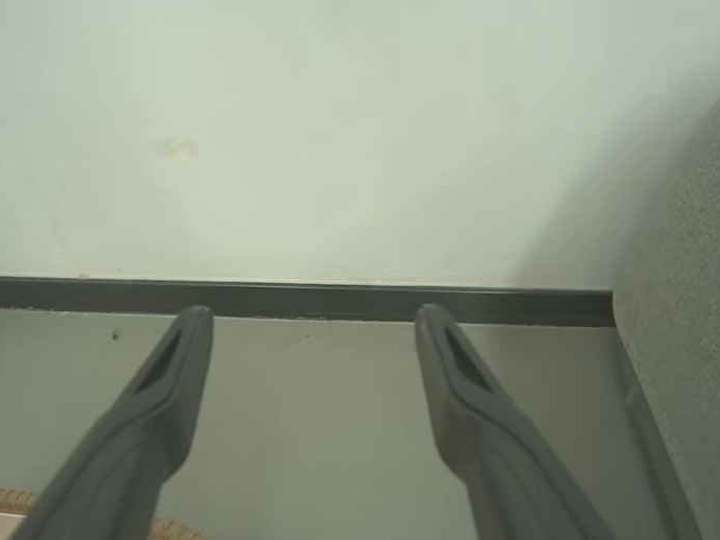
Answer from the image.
the point at (702, 436) distance from lens	27.6 centimeters
the point at (707, 238) camera range	28.8 centimeters
the point at (428, 4) depth (from camera)	35.2 centimeters
depth of the point at (125, 522)	6.9 centimeters
